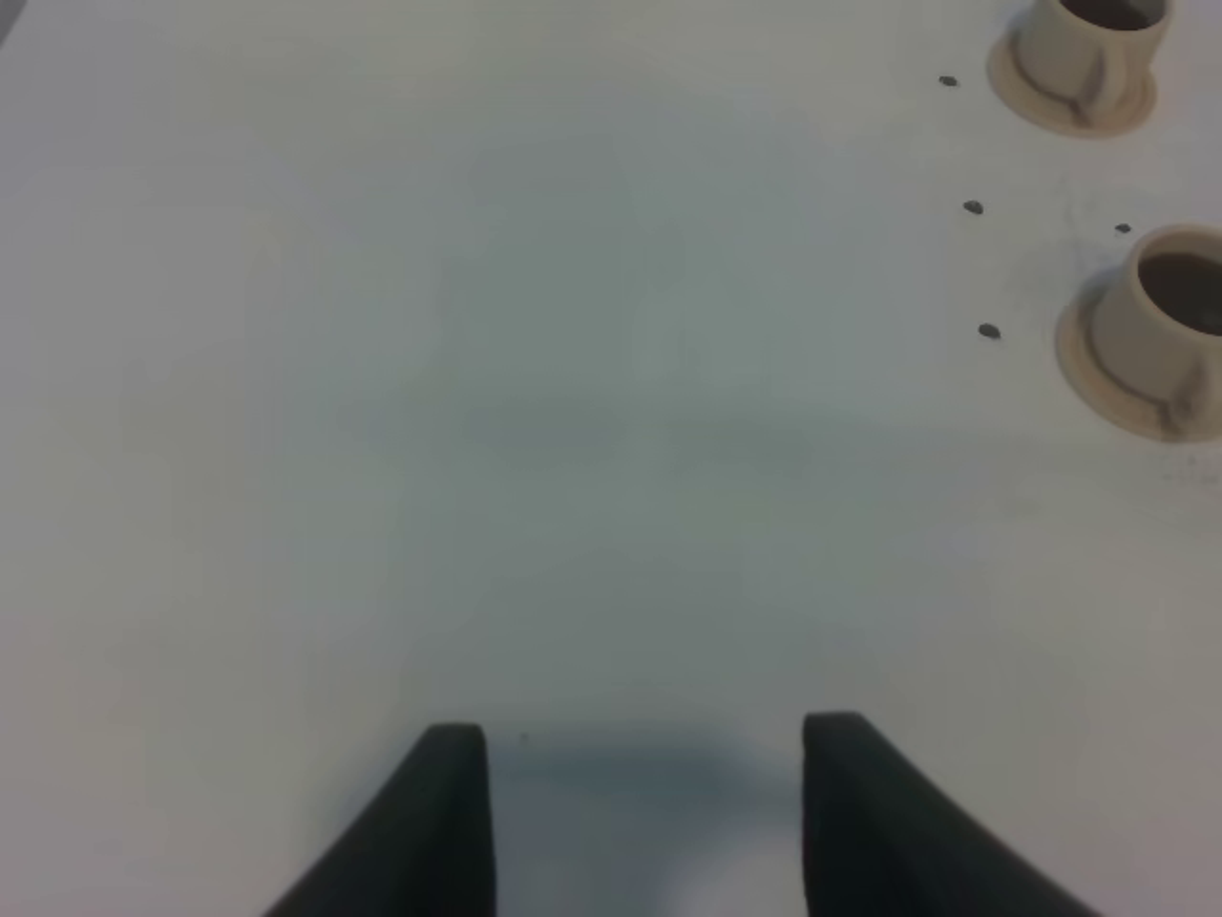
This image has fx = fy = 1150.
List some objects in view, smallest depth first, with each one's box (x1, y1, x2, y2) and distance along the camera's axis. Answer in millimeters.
1. beige coffee cup: [1085, 225, 1222, 439], 383 mm
2. beige saucer: [1056, 285, 1222, 443], 403 mm
3. beige coffee cup: [991, 0, 1174, 134], 462 mm
4. beige saucer: [987, 31, 1157, 138], 490 mm

